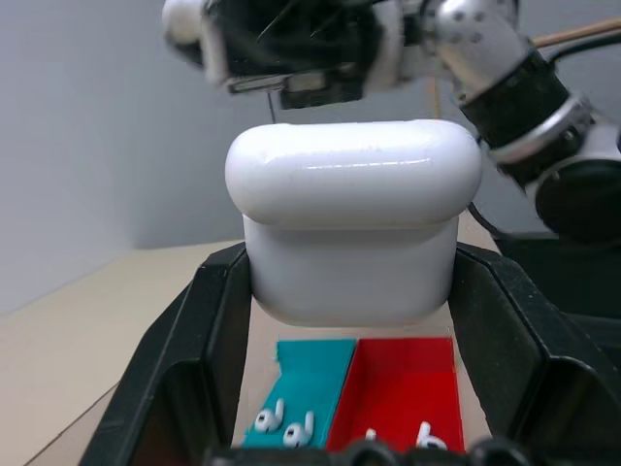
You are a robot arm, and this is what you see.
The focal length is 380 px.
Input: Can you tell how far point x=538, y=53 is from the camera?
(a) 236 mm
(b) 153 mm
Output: a
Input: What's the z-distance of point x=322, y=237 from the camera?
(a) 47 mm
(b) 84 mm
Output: b
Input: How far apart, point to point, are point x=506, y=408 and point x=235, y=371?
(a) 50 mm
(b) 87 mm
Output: a
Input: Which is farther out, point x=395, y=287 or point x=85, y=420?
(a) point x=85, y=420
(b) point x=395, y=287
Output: a
